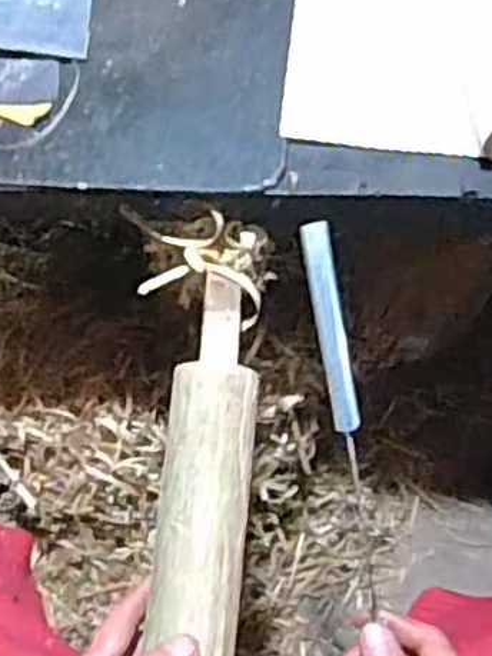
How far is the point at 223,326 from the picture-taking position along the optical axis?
0.514 m

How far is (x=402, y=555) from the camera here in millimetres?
1013

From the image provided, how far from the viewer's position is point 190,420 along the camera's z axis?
480 millimetres

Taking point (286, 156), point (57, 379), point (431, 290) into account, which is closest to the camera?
point (286, 156)

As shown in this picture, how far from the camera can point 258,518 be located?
901mm

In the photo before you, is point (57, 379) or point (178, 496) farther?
point (57, 379)

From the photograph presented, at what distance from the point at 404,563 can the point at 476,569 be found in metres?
0.084

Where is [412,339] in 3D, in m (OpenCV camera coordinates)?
(0.189, 0.015, 0.988)

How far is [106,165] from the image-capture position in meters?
0.520

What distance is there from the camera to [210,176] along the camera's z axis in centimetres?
51.4

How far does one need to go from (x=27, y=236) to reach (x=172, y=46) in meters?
0.459

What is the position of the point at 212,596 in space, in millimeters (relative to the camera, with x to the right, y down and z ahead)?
(-18, 144, 450)

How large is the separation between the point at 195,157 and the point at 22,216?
0.500m

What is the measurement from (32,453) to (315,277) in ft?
1.673

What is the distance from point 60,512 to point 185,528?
17.76 inches

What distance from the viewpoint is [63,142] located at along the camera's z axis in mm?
526

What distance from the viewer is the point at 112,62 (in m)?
0.546

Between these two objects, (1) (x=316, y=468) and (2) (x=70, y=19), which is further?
(1) (x=316, y=468)

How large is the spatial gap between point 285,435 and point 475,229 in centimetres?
30.9

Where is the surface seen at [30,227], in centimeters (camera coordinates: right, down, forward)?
(-23.8, -10.8, 96.2)

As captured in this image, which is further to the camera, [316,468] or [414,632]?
[316,468]

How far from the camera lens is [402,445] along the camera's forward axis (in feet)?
3.328

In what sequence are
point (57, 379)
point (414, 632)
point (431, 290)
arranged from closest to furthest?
point (414, 632) < point (57, 379) < point (431, 290)
